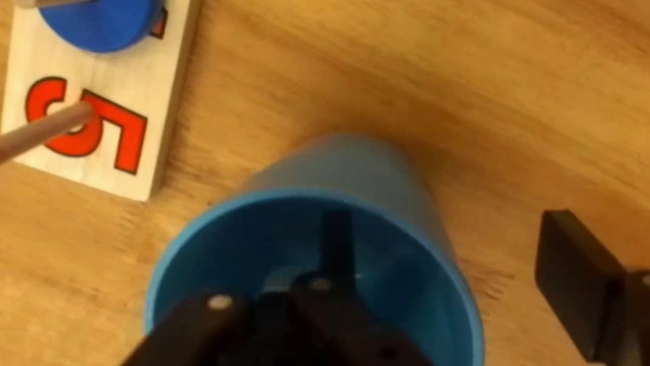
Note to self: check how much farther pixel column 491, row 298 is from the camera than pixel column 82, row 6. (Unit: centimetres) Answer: 3.4cm farther.
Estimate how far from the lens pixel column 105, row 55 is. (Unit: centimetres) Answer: Approximately 20.7cm.
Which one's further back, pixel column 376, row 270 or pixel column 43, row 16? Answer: Pixel column 376, row 270, it's more distant.
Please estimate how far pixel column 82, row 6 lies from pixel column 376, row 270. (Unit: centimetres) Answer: I get 12.7cm.
